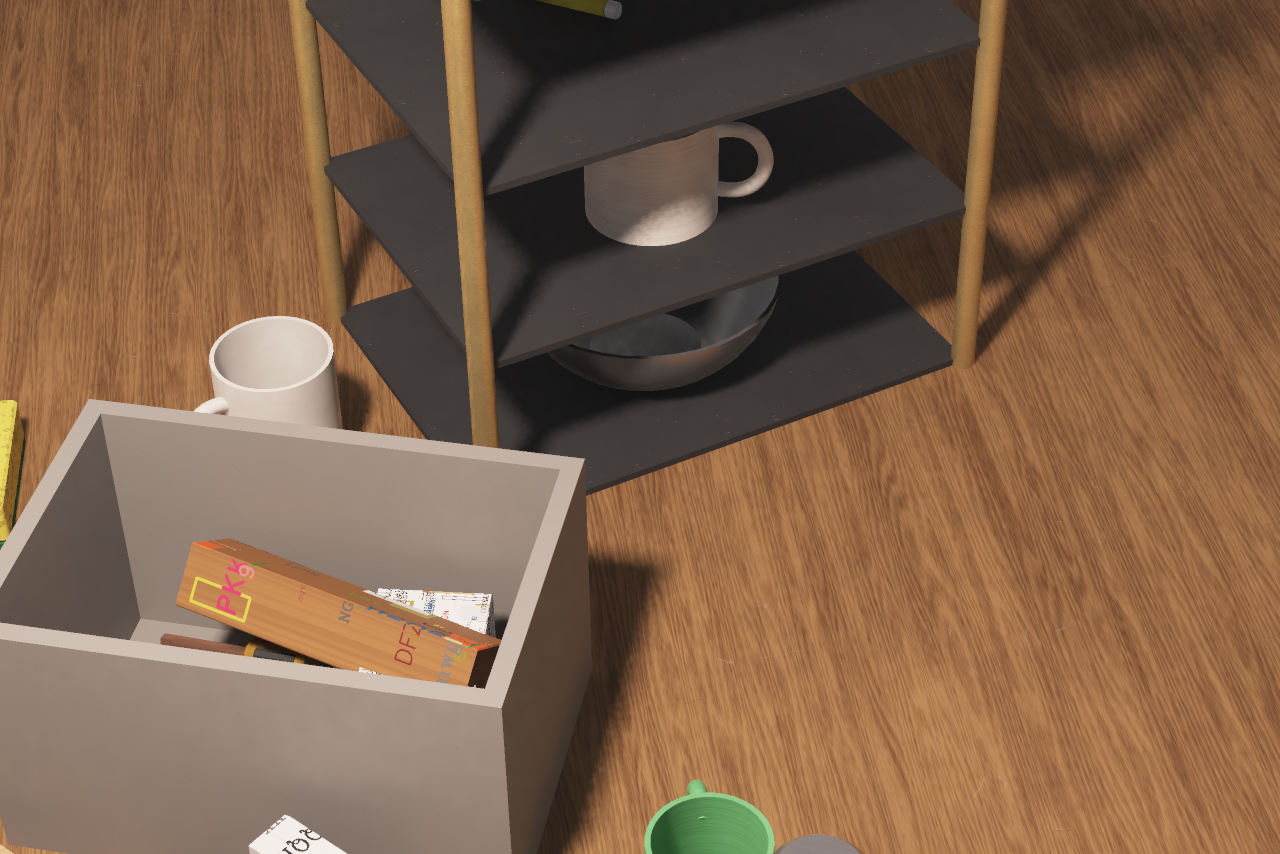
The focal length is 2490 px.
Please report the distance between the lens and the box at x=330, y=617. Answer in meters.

About 1.42 meters from the camera.

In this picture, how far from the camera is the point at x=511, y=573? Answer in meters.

Somewhere near 1.48 meters.

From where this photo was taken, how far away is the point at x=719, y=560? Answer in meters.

Roughly 1.61 meters.

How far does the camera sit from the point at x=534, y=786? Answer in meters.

The depth is 1.39 meters.

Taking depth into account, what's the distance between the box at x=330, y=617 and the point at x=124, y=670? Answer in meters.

About 0.15 meters.

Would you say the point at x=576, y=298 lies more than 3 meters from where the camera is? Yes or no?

No.

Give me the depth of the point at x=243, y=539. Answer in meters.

1.51 meters from the camera.

